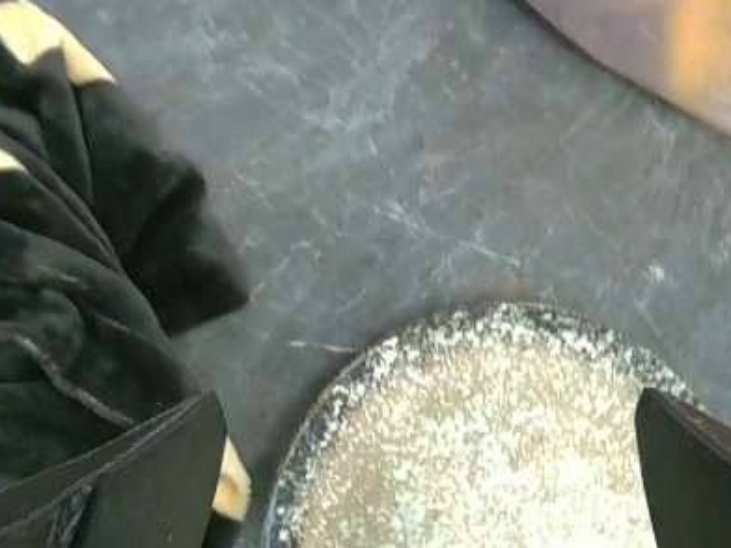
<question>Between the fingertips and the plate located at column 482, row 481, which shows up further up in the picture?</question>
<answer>the fingertips</answer>
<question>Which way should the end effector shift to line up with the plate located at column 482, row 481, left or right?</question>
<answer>right</answer>
